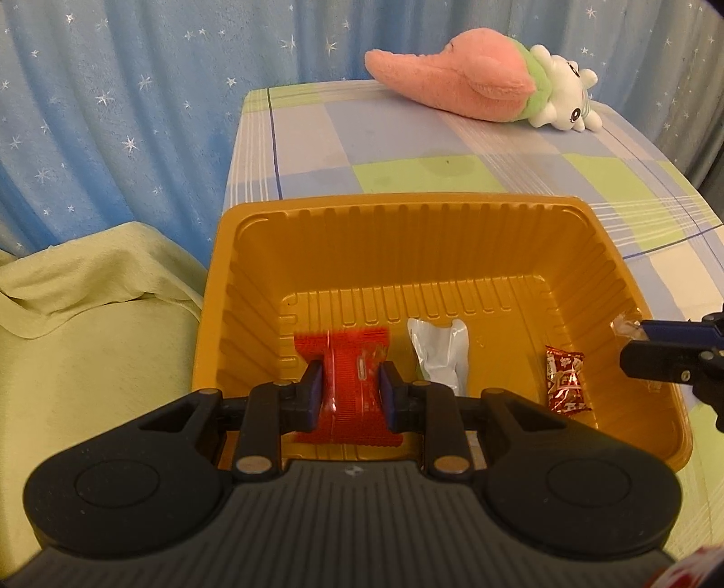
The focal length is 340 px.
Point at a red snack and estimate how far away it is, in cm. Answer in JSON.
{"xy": [350, 415], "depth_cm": 14.1}
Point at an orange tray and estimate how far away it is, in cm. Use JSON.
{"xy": [531, 272], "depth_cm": 25.4}
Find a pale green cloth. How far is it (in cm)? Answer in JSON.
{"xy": [99, 315], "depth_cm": 60.6}
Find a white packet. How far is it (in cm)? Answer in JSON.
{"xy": [441, 348], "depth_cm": 19.1}
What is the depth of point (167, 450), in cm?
5.9
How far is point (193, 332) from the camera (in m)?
0.636
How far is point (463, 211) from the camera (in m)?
0.214
